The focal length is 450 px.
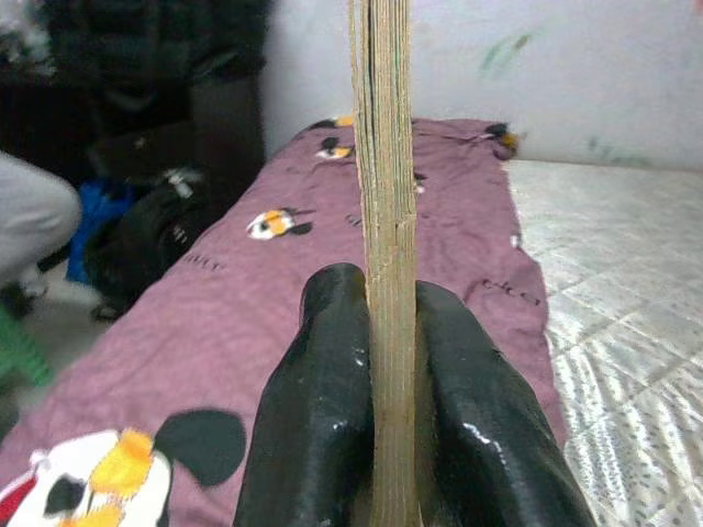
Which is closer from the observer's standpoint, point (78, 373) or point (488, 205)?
point (78, 373)

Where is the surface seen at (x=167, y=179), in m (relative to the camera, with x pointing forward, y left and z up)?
(1.172, 0.487, 0.213)

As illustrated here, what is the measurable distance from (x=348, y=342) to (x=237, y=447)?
45.5 centimetres

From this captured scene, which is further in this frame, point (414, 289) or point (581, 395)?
point (581, 395)

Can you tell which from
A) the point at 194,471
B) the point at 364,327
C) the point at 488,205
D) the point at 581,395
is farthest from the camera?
the point at 488,205

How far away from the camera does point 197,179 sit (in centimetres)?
116.5

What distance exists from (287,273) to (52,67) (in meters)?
0.882

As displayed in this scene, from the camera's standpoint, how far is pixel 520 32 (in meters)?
1.144

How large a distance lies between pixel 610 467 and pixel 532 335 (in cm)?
18.7

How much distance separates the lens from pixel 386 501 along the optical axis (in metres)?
0.074

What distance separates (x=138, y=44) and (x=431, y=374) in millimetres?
1128

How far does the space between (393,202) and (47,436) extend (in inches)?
22.35

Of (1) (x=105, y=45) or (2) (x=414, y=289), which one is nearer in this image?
(2) (x=414, y=289)

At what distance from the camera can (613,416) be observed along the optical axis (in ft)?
1.692

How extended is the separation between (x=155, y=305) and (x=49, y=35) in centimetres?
77.1

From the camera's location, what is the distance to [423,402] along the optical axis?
69mm

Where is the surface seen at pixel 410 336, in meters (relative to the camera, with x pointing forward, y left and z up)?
(0.077, -0.010, -0.013)

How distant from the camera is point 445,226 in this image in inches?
34.51

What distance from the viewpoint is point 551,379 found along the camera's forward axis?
0.548m

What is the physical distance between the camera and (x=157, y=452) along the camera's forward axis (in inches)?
18.01

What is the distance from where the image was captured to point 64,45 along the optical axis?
3.330ft

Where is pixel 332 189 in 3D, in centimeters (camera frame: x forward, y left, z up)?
(101.6, 4.7, 16.2)

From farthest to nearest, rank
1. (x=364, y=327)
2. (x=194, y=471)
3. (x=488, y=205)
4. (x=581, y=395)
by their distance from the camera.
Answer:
(x=488, y=205), (x=581, y=395), (x=194, y=471), (x=364, y=327)
